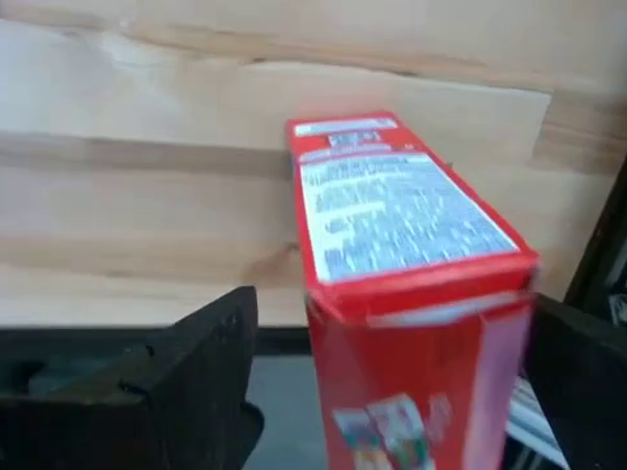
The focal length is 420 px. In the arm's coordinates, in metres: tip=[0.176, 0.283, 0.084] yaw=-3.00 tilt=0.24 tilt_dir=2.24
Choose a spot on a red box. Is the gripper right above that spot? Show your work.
Red box: at (422, 265)
Going straight down, the gripper lands at: (390, 306)
Gap right in the picture: about 0.001 m
Gap up in the picture: about 0.026 m
Picture right, in the arm's axes = (cos(yaw), sin(yaw)) = (cos(-3.00), sin(-3.00)) = (-0.990, -0.141)
Picture up, in the arm's axes = (-sin(yaw), cos(yaw)) = (0.141, -0.990)
Move = gap right * picture right + gap up * picture up = 0.001 * (-0.990, -0.141) + 0.026 * (0.141, -0.990) = (0.003, -0.026) m
Target = tip + move = (0.176, 0.283) + (0.003, -0.026) = (0.179, 0.257) m
Length of the move = sqrt(0.003^2 + (-0.026)^2) = 0.026 m
Lined up (within 0.02 m)? 0.026 >= 0.02, so no
